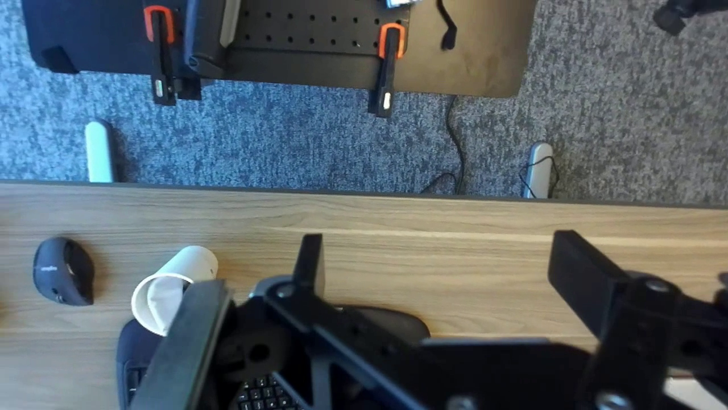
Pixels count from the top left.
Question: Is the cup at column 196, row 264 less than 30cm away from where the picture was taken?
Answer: No

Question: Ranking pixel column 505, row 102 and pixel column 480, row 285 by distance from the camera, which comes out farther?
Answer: Pixel column 505, row 102 is further away.

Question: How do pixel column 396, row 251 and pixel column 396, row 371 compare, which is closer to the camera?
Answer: It's pixel column 396, row 371.

